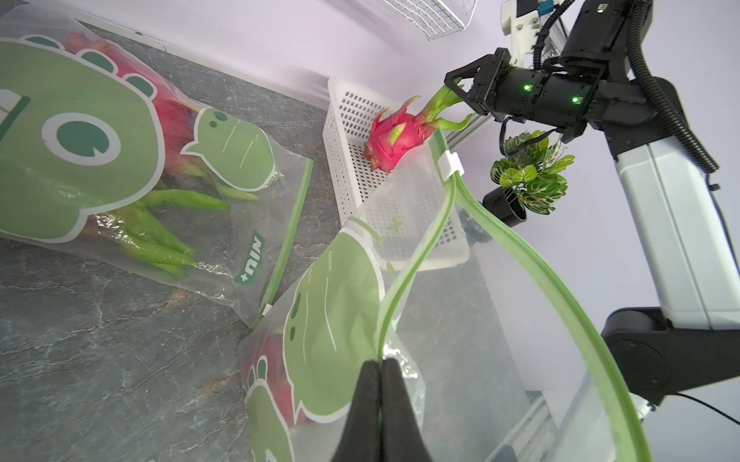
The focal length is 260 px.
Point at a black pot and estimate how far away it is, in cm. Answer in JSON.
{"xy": [502, 206], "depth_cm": 56.3}
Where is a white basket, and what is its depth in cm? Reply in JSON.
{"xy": [440, 18], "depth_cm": 35.4}
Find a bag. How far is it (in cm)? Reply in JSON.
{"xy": [142, 181], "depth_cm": 24.7}
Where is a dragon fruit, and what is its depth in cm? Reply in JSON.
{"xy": [402, 130], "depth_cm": 48.3}
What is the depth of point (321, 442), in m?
0.131
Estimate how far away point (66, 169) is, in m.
0.213
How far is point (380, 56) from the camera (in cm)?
56.2
